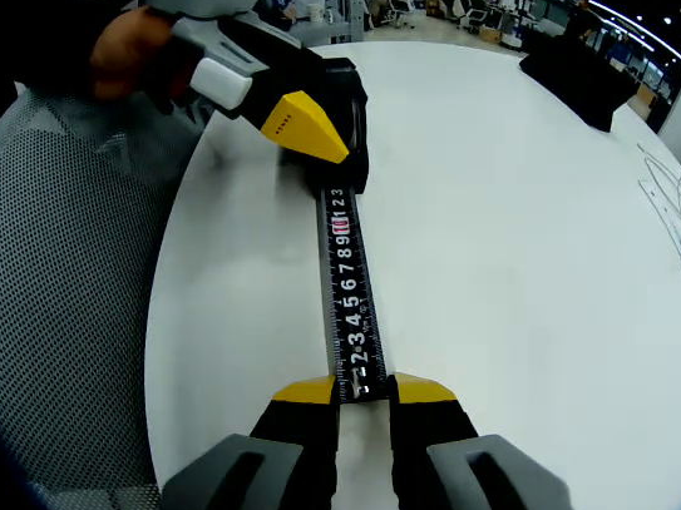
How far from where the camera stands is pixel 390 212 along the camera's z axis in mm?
177

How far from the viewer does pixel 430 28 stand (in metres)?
2.837

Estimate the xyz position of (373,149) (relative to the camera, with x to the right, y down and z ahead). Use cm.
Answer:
(2.7, -9.0, 21.4)

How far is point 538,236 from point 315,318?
0.168 meters

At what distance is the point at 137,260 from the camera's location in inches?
7.06

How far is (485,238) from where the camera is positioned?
0.161 metres

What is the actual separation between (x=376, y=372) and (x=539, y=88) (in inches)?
20.66

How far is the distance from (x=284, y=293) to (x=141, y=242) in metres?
0.151

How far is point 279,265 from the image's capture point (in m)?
0.164

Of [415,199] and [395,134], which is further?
[395,134]

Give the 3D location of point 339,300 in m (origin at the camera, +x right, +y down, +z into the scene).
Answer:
(-0.001, 0.023, 0.135)

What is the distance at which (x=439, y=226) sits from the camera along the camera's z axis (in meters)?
0.168

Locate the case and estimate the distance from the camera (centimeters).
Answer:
(336, 113), 14.1 centimeters

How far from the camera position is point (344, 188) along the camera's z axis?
0.176 m

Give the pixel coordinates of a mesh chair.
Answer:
(58, 320)

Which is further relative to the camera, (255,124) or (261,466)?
(255,124)

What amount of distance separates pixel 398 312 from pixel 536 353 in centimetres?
9.1

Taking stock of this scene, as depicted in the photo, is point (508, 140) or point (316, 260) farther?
point (508, 140)

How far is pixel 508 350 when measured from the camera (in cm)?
12.3
